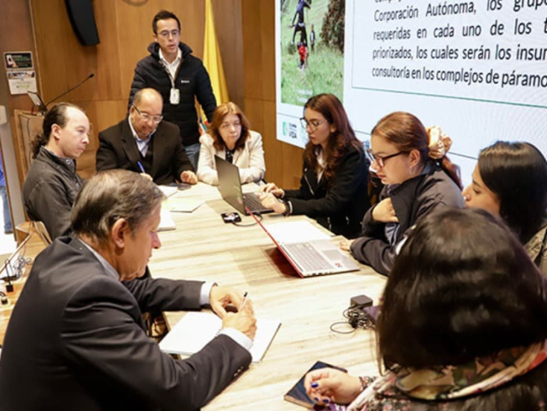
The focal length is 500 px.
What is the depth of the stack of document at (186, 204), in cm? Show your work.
Endpoints: (163, 204), (203, 204)
Physical size ≈ 22.9 cm
Size in pixels = 203 - 163 = 40 px
Distance from the camera = focal length × physical size / size in pixels = 500 × 22.9 / 40 = 286.2 cm
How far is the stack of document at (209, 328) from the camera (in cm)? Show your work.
Endpoints: (169, 331), (272, 341)
Physical size ≈ 29.8 cm
Size in pixels = √((272 - 169)² + (341 - 331)²) = 103 px
Distance from the camera = focal length × physical size / size in pixels = 500 × 29.8 / 103 = 144.7 cm
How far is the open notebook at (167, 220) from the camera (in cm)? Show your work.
Endpoints: (164, 207), (164, 230)
Physical size ≈ 11.6 cm
Size in pixels = 230 - 207 = 23 px
Distance from the camera = focal length × physical size / size in pixels = 500 × 11.6 / 23 = 252.2 cm
